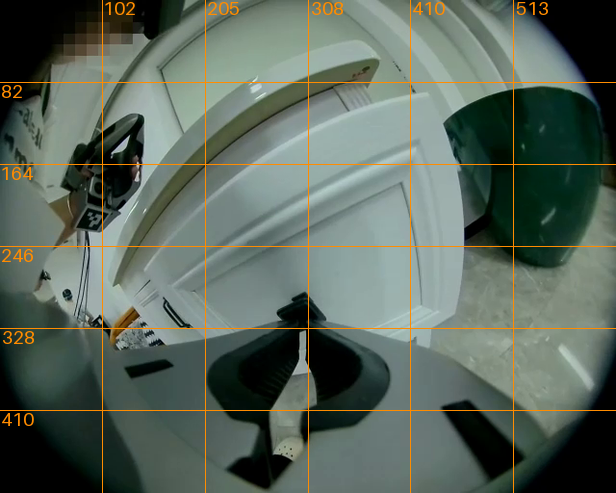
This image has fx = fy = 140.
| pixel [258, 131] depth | 0.17 m |
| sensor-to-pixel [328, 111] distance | 0.16 m |
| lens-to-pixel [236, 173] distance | 0.20 m |
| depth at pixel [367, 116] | 0.15 m |
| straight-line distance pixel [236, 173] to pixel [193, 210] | 0.11 m |
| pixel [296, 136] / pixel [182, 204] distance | 0.24 m |
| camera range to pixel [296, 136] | 0.17 m |
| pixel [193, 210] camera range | 0.22 m |
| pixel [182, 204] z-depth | 0.22 m |
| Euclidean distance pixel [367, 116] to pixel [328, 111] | 0.05 m |
